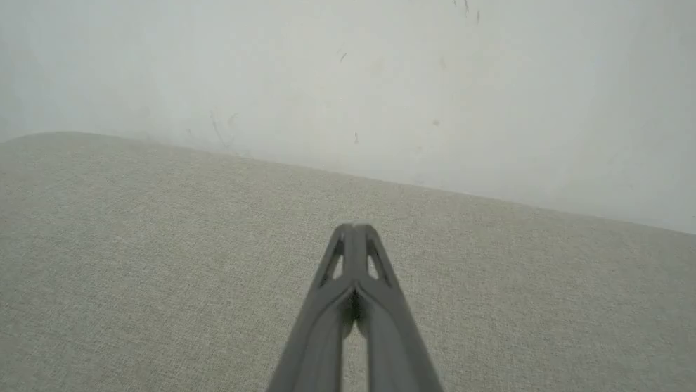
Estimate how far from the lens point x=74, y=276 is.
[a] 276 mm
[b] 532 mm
a
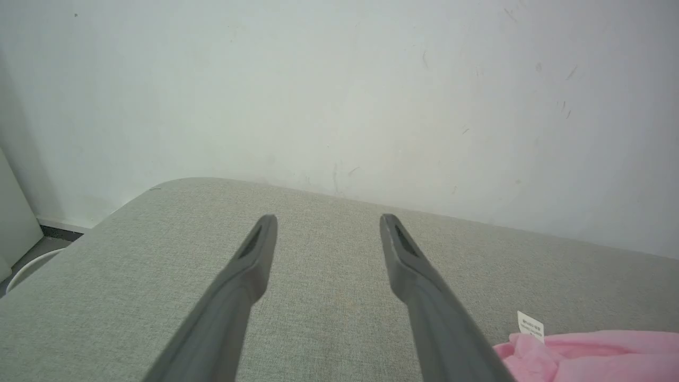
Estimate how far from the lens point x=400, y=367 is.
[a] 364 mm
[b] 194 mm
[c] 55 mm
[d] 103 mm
b
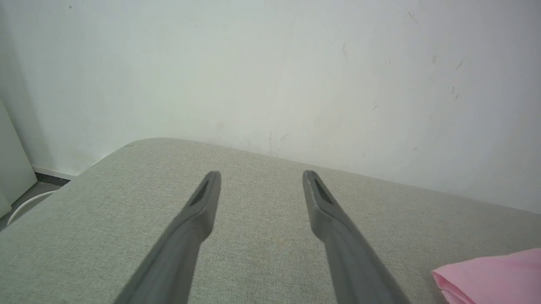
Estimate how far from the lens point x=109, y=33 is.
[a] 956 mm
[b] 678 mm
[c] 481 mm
c
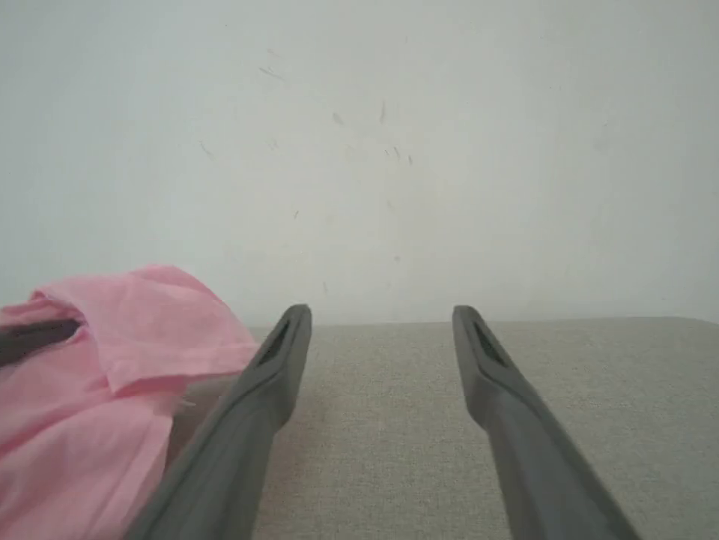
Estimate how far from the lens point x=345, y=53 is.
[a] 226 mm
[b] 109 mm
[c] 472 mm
c
